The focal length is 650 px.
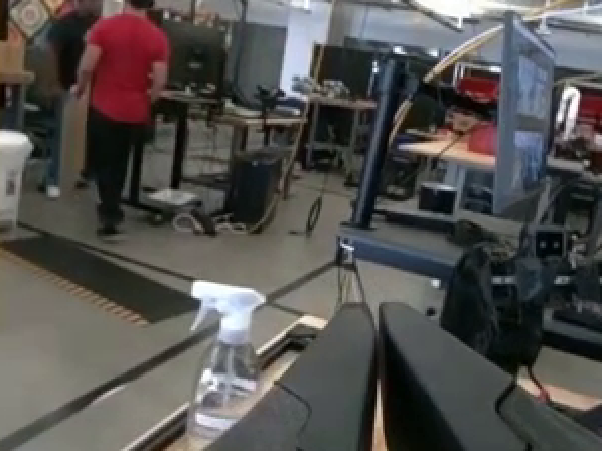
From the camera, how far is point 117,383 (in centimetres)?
272.0

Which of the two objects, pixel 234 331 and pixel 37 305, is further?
pixel 37 305

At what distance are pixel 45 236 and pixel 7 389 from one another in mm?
1988

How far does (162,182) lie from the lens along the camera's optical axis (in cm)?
565.7

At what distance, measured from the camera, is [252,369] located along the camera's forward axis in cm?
74.4

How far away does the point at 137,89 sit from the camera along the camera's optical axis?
4.183 meters

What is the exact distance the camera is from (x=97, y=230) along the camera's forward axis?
4.639 metres

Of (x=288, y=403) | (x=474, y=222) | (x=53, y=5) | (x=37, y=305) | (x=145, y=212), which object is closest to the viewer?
(x=288, y=403)

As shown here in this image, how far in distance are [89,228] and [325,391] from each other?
4836mm

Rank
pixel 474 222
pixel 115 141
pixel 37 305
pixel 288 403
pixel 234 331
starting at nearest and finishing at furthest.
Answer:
1. pixel 288 403
2. pixel 234 331
3. pixel 474 222
4. pixel 37 305
5. pixel 115 141

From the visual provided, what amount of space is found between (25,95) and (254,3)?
2.161m

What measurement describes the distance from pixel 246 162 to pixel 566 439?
5.196 m

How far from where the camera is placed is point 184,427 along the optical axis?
2.898ft

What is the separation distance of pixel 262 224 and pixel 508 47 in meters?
3.989

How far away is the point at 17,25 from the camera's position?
5.657 m

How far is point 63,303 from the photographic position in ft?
11.146

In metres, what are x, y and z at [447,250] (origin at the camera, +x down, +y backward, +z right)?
(0.057, -1.489, 0.337)

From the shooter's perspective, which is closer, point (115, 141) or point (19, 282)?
point (19, 282)

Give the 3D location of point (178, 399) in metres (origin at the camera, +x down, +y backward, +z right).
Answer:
(0.711, -2.687, -0.501)

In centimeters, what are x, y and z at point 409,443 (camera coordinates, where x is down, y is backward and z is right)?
(2.8, -8.4, 1.4)

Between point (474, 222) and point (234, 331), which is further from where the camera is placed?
point (474, 222)

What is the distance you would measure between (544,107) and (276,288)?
8.331 ft

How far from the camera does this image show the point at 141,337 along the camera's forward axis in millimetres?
3181
